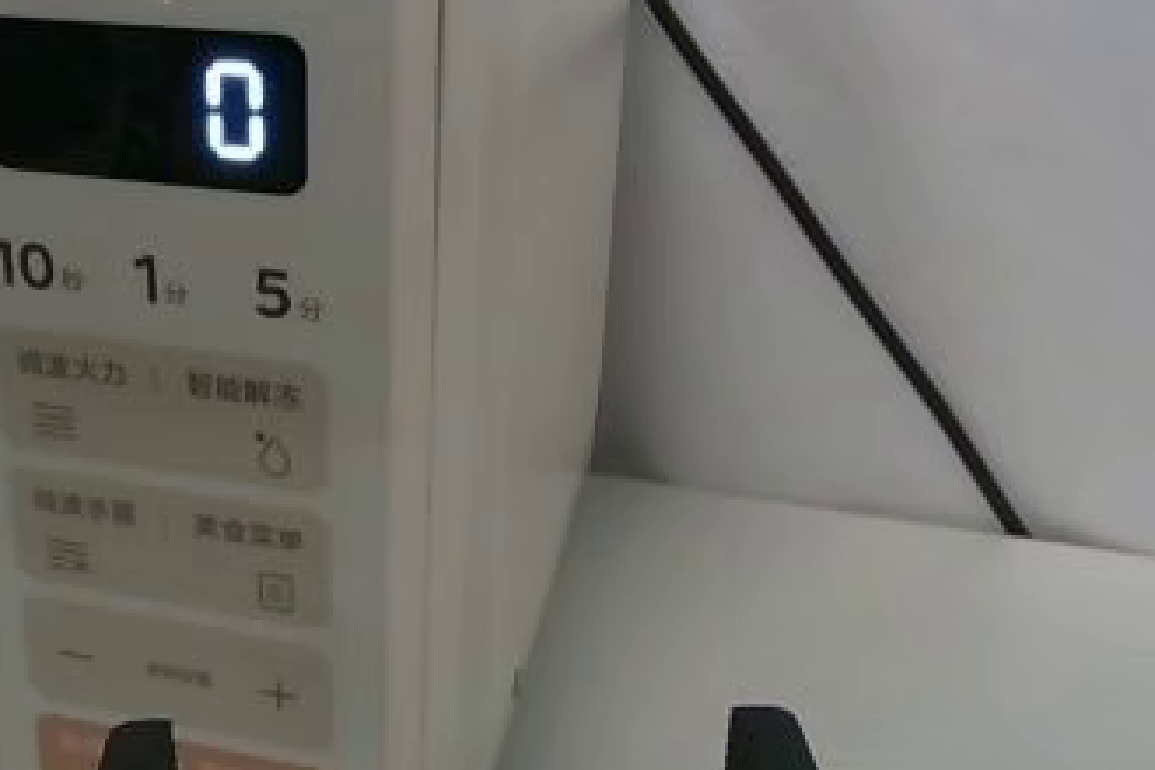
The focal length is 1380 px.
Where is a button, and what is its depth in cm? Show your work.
Pixel: (260, 691)
Edges: (25, 644), (331, 703)
Size in pixels = √((331 - 25)² + (703 - 644)²) = 312 px
Real size ≈ 5.8 cm
Distance = focal length × real size / size in pixels = 1380 × 5.8 / 312 = 25.7 cm
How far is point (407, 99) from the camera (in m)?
0.20
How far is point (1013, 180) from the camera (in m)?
0.46
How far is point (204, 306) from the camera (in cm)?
21.5
